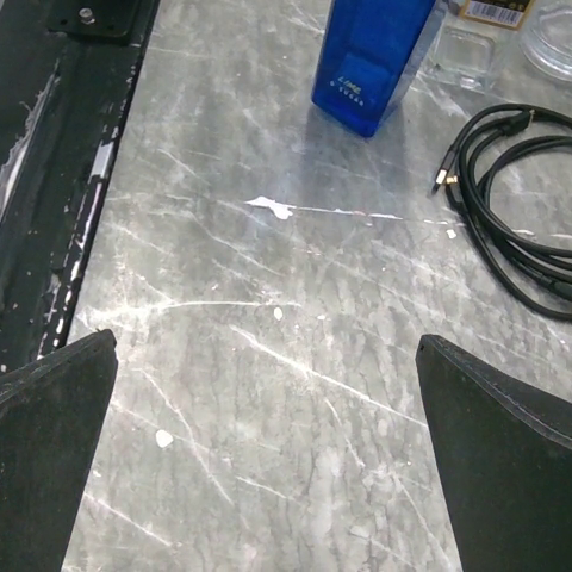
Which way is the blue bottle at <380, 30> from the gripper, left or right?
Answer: right
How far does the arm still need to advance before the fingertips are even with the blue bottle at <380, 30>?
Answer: 25.9 cm
